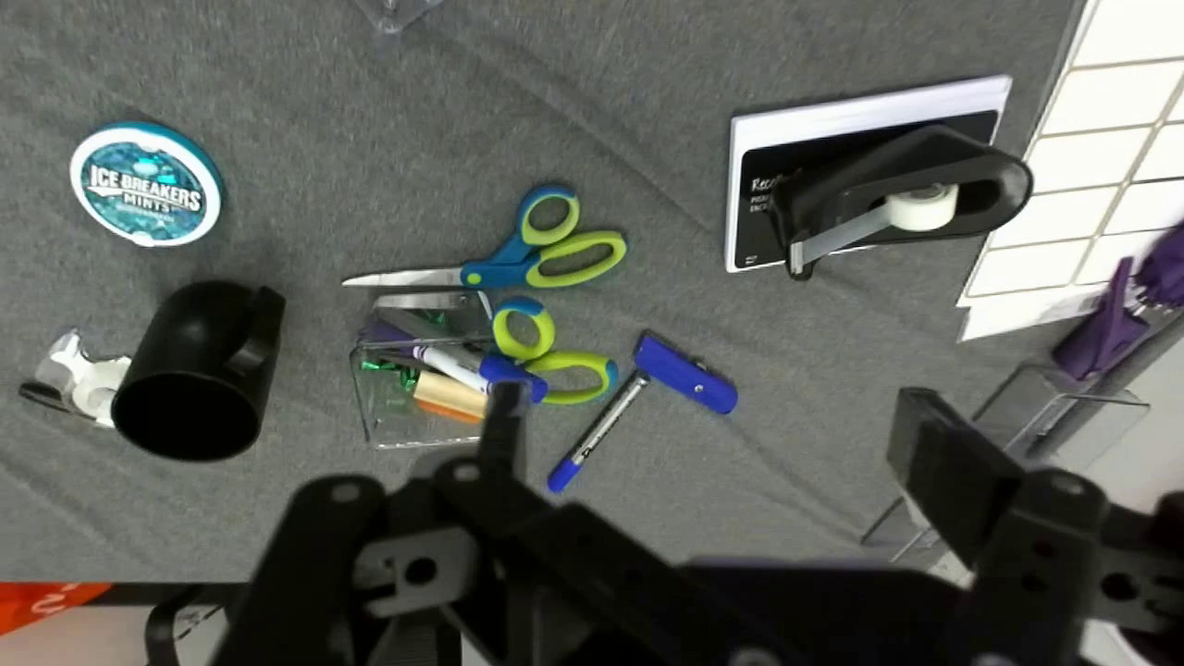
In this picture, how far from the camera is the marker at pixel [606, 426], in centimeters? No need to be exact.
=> 63
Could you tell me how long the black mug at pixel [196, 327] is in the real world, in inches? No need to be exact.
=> 5
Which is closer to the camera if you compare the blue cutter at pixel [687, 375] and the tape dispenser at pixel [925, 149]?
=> tape dispenser
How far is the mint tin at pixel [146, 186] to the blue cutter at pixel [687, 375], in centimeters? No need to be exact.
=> 42
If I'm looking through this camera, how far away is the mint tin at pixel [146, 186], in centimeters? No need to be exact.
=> 42
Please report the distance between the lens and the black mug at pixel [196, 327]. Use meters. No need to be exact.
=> 0.43
